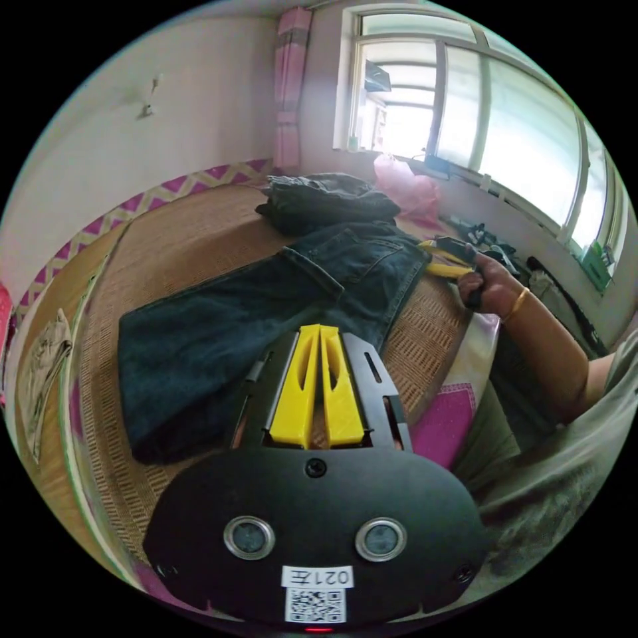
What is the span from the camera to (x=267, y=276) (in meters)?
0.406

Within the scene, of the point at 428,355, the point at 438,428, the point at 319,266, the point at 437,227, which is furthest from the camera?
the point at 437,227

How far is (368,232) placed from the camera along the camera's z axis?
1.889ft

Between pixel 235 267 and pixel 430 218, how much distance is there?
1170 millimetres

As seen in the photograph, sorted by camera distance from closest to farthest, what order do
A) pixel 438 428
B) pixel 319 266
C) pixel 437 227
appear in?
1. pixel 438 428
2. pixel 319 266
3. pixel 437 227

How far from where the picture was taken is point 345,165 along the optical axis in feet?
4.127

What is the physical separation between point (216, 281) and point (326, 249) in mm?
304

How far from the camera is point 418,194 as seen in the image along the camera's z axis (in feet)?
2.928

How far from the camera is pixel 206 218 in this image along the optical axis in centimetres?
76.2

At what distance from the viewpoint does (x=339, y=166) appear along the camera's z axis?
1287 millimetres

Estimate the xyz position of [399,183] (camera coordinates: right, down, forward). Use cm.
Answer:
(45.7, -84.2, 88.7)

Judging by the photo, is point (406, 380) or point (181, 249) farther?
point (181, 249)

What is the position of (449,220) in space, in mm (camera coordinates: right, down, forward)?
(942, -772, 1083)

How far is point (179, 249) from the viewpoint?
545 mm

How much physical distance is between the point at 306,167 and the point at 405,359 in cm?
201.3

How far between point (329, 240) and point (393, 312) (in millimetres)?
314

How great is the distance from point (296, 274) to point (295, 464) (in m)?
0.399

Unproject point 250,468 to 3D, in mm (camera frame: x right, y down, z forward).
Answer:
(-22, 44, 45)

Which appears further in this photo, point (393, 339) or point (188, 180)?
point (188, 180)

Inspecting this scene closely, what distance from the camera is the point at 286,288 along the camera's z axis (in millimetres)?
392

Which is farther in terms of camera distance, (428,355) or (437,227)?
(437,227)

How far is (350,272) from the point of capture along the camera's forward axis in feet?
1.409

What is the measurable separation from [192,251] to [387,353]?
676 millimetres
